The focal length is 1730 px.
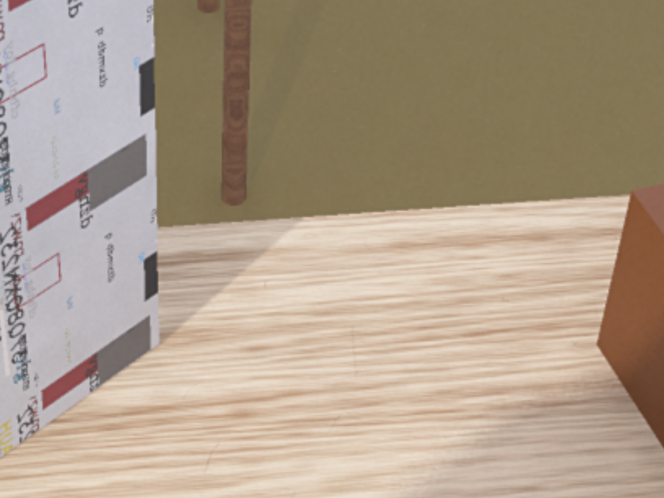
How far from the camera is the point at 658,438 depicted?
1.637 feet

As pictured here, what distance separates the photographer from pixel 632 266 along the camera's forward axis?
49.5 cm

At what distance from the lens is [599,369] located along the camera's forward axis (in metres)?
0.519

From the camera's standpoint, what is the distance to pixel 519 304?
538mm
